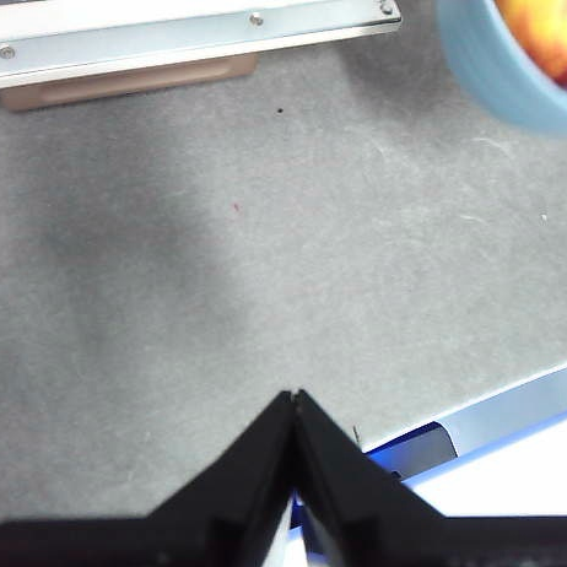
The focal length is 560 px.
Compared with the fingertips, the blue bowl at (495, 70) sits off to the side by 9.1cm right.
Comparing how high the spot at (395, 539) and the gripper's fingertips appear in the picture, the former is lower.
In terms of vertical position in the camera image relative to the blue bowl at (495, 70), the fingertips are further down.
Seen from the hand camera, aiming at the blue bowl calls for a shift up.
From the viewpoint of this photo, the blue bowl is 25.3cm away.
